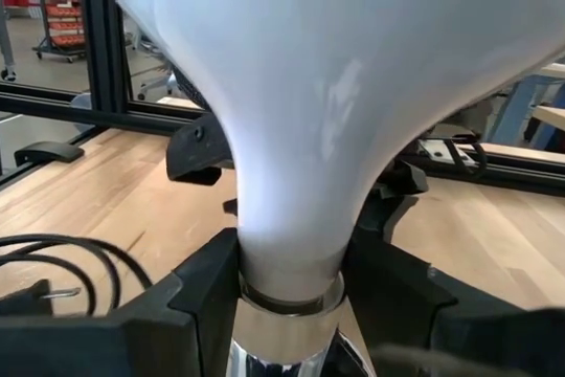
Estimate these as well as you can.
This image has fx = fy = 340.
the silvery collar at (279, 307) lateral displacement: 5mm left.
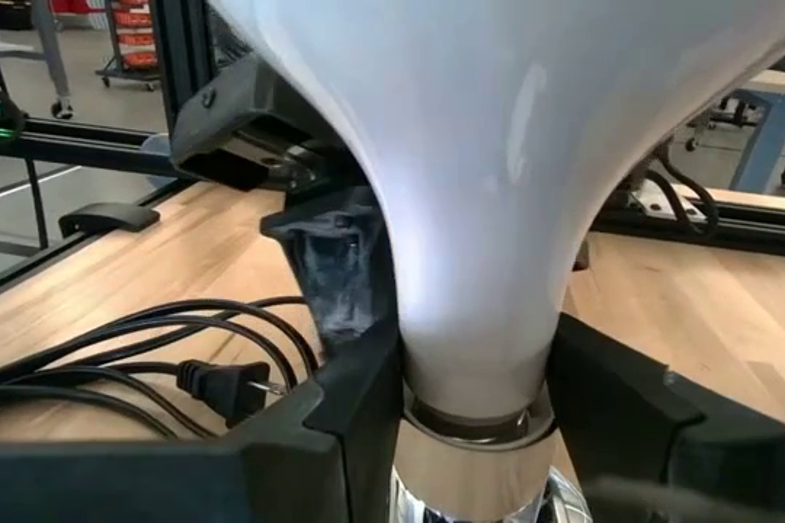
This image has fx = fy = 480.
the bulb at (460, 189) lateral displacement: 6mm left.
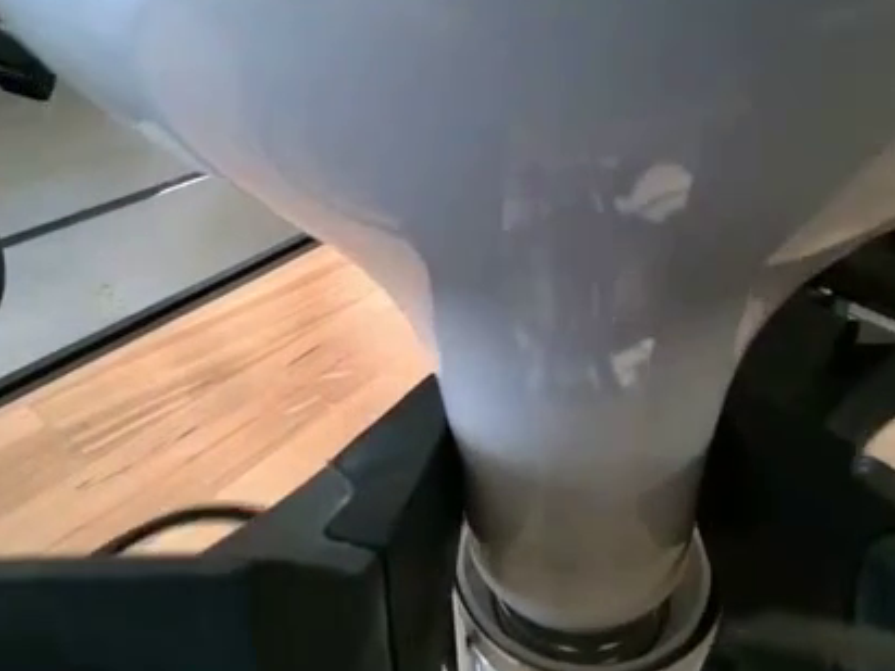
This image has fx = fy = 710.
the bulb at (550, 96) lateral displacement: 8mm left.
